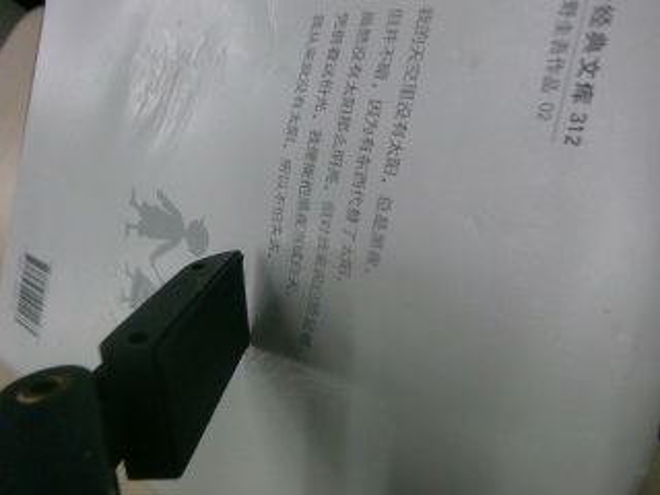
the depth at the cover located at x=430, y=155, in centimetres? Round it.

7

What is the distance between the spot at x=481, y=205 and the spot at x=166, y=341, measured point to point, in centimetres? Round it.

5

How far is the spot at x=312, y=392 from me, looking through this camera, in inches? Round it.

3

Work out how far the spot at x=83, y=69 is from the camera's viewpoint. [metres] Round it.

0.16

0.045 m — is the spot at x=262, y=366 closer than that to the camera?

Nope.

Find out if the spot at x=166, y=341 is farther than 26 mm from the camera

Yep.

